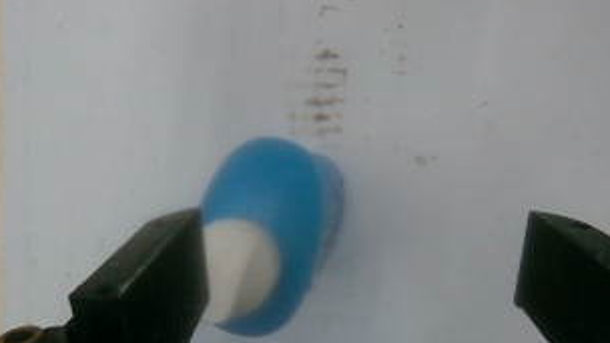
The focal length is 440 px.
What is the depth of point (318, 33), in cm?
32.0
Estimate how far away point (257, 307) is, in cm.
15.1
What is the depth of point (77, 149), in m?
0.35
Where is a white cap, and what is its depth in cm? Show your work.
Location: (239, 267)
Endpoints: (241, 219), (241, 315)
Size in pixels = 315 - 219 = 96 px
Actual size ≈ 3.3 cm
Distance from the camera = focal length * actual size / size in pixels = 440 * 3.3 / 96 = 15.1 cm
